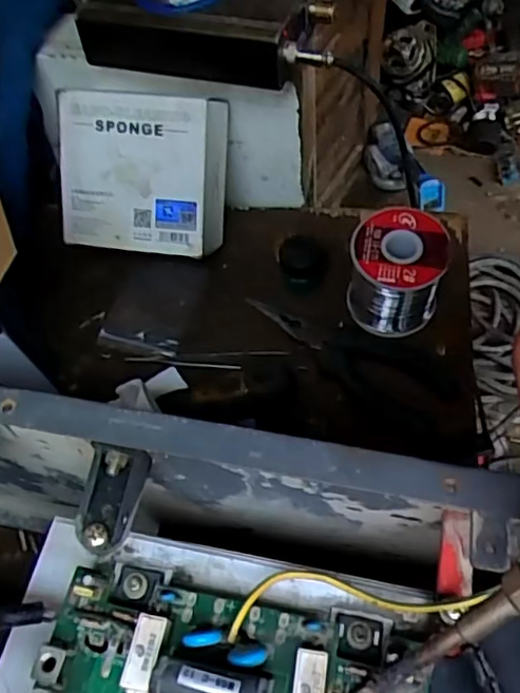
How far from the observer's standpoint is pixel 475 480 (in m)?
0.199

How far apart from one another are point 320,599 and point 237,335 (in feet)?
0.757

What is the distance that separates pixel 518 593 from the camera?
0.547ft

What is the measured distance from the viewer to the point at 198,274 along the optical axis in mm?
461

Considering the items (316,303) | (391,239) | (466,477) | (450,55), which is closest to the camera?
(466,477)

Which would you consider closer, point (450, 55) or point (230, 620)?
point (230, 620)

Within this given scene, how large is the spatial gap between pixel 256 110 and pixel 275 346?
158 millimetres

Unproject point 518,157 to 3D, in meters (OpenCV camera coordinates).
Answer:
(0.463, -0.339, 1.145)

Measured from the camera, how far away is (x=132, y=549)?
244 mm

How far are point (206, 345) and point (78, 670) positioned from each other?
0.815ft

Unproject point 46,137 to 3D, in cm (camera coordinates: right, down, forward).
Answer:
(-15.4, -15.1, 47.2)

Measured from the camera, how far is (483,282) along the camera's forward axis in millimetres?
1108

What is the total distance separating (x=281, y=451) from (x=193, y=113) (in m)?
0.259

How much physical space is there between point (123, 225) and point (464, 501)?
30.3 cm

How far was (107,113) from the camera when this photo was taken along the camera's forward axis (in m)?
0.399

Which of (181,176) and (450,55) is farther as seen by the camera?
(450,55)

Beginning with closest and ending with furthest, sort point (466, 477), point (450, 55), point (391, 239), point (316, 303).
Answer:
1. point (466, 477)
2. point (391, 239)
3. point (316, 303)
4. point (450, 55)

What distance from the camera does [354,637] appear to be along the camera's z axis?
8.55 inches

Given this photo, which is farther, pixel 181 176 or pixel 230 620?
pixel 181 176

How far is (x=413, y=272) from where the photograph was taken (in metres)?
0.387

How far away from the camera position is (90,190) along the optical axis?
419mm

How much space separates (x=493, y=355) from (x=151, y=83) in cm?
83.8

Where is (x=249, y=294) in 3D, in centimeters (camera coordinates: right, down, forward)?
(-0.7, -3.6, 45.0)
